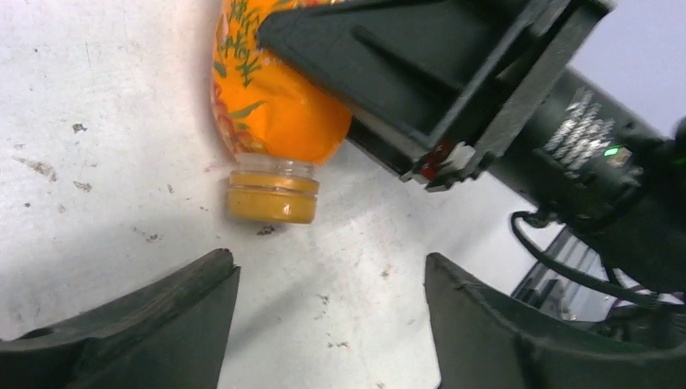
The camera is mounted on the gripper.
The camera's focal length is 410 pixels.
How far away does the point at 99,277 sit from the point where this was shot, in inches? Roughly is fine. It's roughly 6 in from the lens.
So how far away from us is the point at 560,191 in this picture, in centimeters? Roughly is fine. I'd say 17 cm.
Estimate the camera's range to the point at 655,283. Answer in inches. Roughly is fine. I'd say 7 in.
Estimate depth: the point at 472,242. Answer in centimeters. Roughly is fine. The depth is 36 cm.
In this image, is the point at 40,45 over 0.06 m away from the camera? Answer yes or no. yes
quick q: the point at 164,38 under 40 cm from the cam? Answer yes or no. yes
